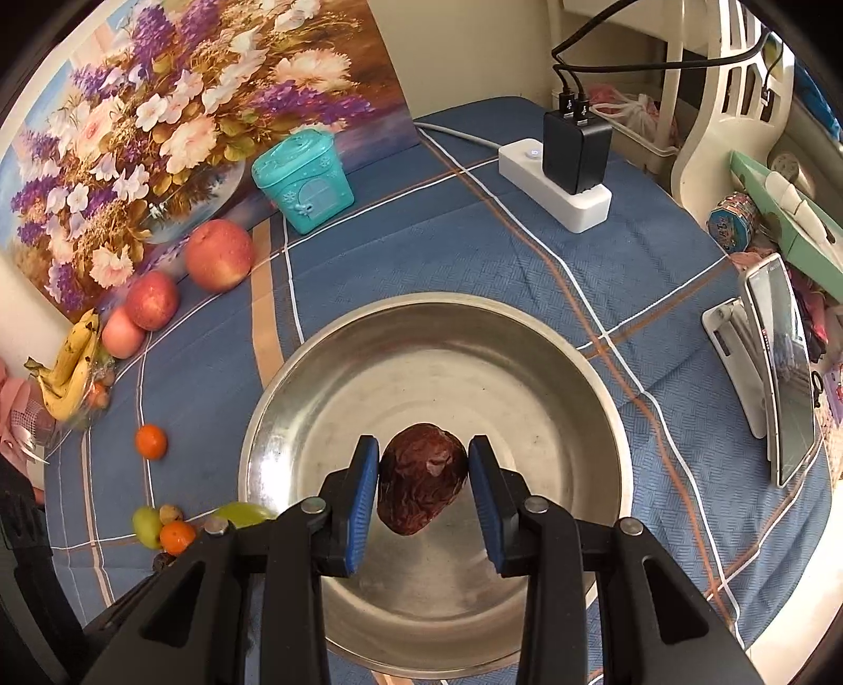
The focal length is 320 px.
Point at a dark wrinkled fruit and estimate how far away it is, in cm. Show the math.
Pixel: (422, 472)
Edge pixels: (386, 446), (446, 506)
Size in the image = sqrt((446 - 386)**2 + (506 - 446)**2) = 85 px
True size ~ 3.1 cm
Distance = focal length * true size / size in the image = 320 * 3.1 / 85 = 11.7 cm
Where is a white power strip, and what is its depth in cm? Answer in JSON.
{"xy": [519, 160], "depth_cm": 23.9}
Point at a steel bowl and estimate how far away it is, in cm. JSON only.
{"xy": [425, 607], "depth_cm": 15.2}
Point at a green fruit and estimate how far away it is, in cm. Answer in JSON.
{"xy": [244, 515], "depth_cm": 13.6}
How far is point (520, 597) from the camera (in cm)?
14.1
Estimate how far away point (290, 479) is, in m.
0.20
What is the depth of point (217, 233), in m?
0.25
